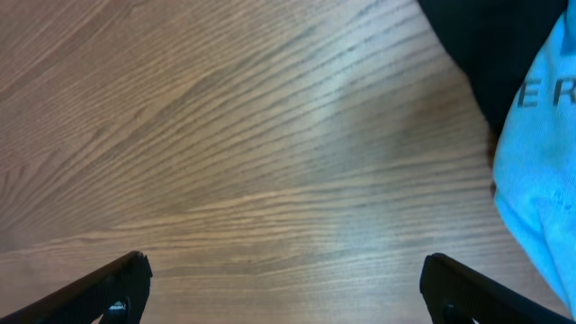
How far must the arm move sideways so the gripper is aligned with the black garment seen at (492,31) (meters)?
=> Just about 0.120 meters right.
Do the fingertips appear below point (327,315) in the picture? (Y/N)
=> N.
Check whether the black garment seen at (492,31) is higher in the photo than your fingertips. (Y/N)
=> Y.
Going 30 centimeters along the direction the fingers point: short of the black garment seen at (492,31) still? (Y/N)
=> N
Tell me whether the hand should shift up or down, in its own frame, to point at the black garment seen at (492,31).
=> It's up.
